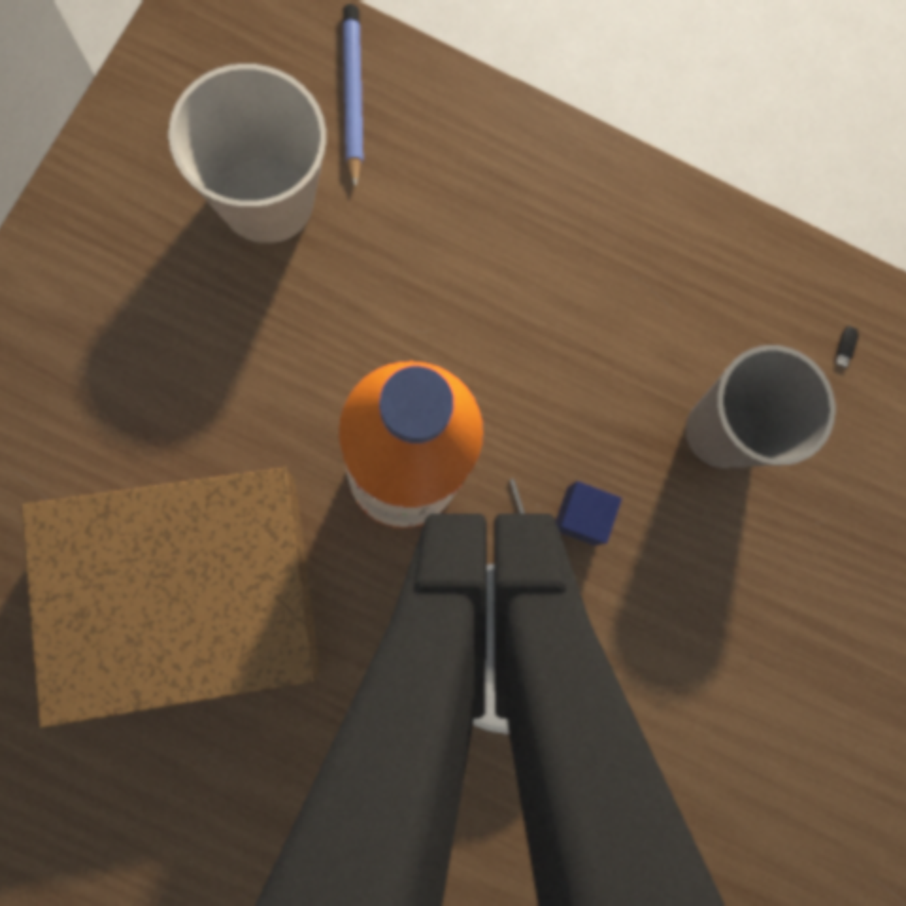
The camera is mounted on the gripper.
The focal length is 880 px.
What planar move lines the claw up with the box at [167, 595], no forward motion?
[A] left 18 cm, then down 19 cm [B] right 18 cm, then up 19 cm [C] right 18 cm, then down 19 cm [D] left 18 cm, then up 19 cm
A
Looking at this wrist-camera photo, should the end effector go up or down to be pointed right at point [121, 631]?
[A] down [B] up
A
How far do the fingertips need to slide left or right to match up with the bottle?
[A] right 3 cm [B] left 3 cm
B
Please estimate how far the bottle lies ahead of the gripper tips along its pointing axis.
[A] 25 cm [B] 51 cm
A
